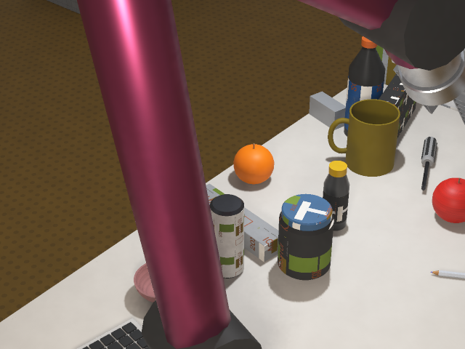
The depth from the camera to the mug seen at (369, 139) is 5.2 ft.
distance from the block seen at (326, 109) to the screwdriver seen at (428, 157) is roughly 0.8 ft
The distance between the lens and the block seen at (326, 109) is 5.8 ft.
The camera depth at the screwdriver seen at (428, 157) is 5.4 ft.
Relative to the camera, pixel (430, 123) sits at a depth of 5.9 ft.
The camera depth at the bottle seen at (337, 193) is 4.8 ft.
